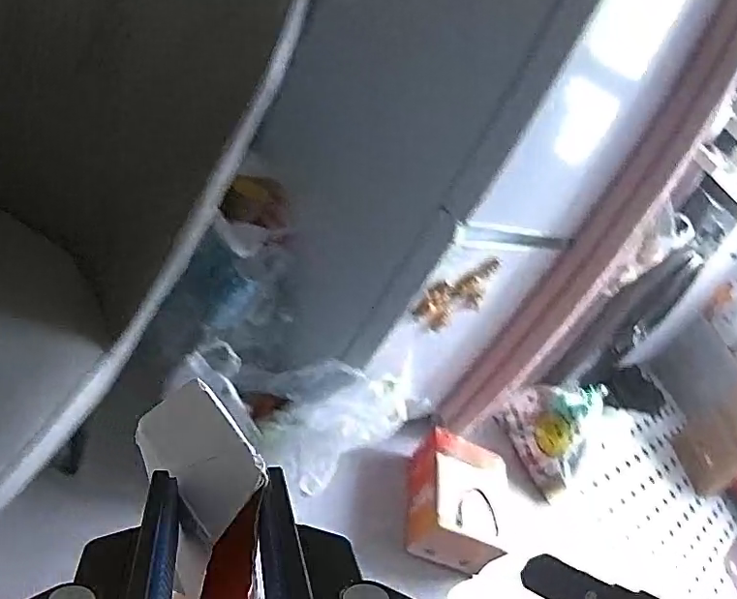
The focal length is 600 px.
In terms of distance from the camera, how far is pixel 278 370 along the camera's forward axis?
1113 mm

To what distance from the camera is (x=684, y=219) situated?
1.43 meters

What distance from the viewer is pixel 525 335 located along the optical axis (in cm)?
131.1

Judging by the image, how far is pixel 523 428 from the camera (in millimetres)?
1569

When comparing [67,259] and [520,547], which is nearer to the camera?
[67,259]

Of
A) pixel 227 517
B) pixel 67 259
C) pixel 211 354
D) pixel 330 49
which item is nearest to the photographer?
pixel 227 517

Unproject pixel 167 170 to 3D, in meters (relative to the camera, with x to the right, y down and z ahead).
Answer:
(-0.192, -0.129, 0.550)

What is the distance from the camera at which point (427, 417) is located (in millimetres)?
1482

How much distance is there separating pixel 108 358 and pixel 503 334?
0.96m

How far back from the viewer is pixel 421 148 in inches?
37.41

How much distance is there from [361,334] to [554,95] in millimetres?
525

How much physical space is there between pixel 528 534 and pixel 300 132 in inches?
42.06

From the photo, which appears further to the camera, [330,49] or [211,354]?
[330,49]

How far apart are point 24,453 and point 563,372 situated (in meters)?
1.59

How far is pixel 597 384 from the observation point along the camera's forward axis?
79.03 inches

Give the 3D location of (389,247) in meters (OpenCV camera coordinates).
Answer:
(0.038, -0.088, 1.013)

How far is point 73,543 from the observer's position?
789mm

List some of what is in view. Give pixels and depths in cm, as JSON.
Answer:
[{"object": "wrapper", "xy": [202, 464], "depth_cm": 11.4}]
